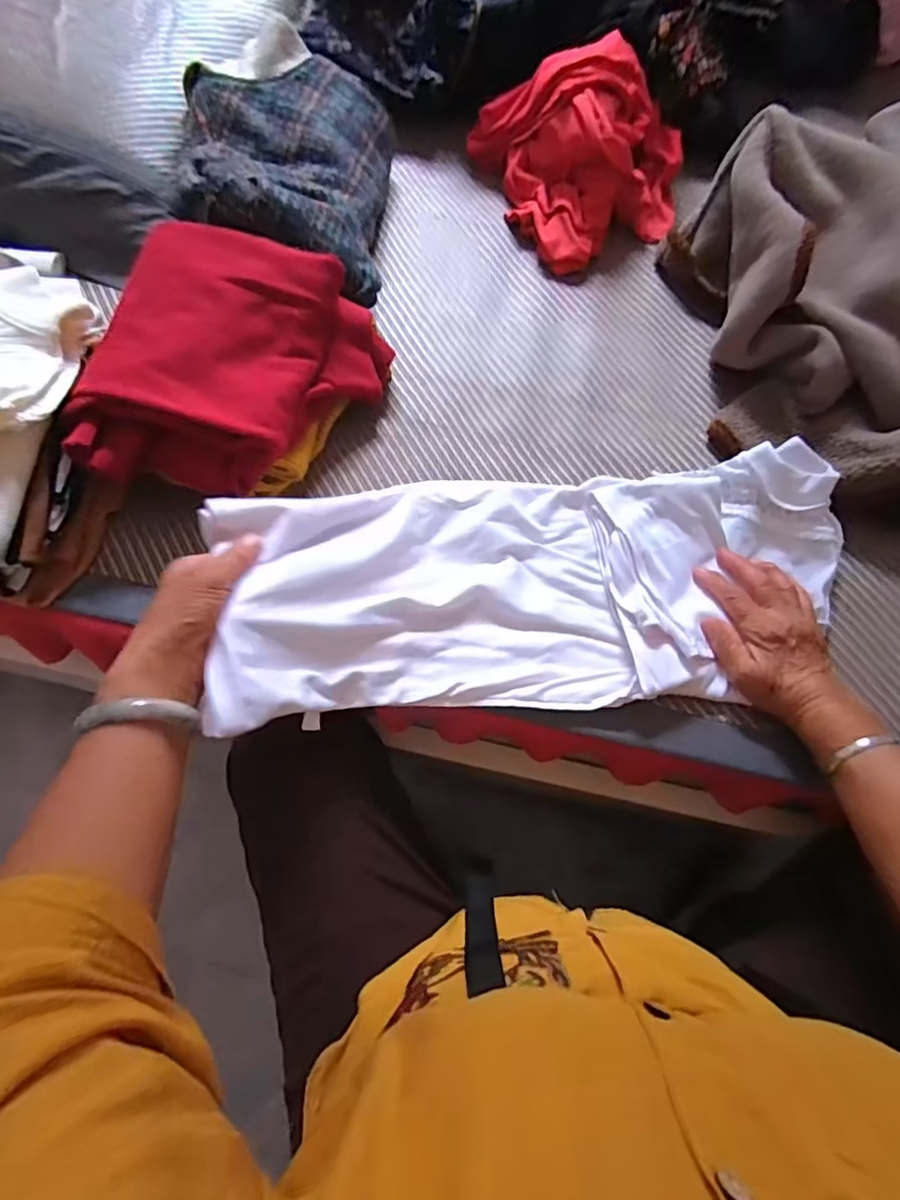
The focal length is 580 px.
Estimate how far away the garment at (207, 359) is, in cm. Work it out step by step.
Endpoints: (74, 384), (387, 384)
Actual span: about 28.3 cm
Span in pixels = 387 - 74 = 313 px
Depth = focal length * actual span / span in pixels = 580 * 28.3 / 313 = 52.4 cm
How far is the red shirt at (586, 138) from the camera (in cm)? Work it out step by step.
Endpoints: (554, 53), (656, 244)
Actual span: about 26.3 cm
Span in pixels = sqrt((656 - 554)^2 + (244 - 53)^2) = 217 px
Depth = focal length * actual span / span in pixels = 580 * 26.3 / 217 = 70.3 cm
